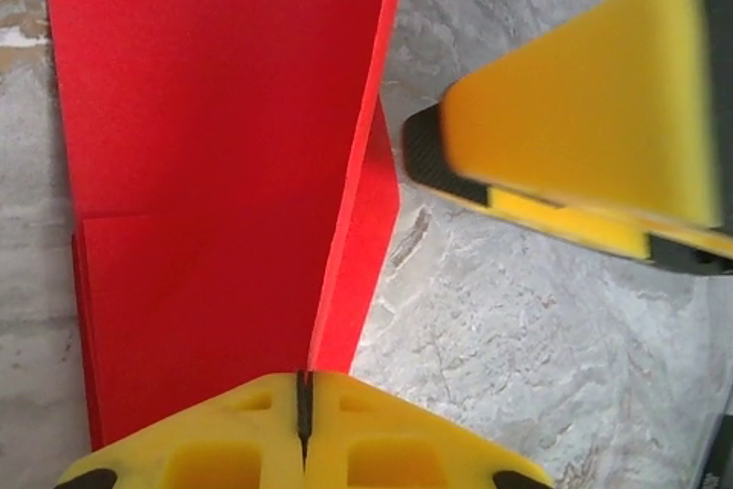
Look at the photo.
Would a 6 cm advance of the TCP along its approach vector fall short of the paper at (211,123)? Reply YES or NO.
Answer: NO
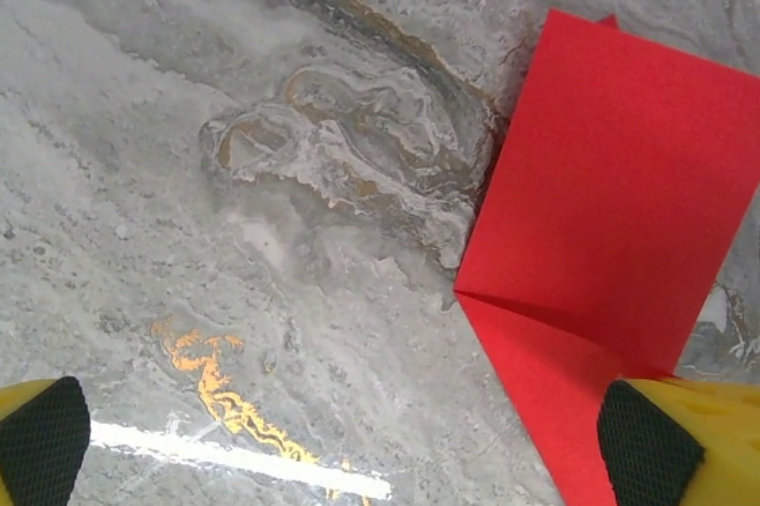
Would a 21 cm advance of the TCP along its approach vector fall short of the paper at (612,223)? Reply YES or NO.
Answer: NO
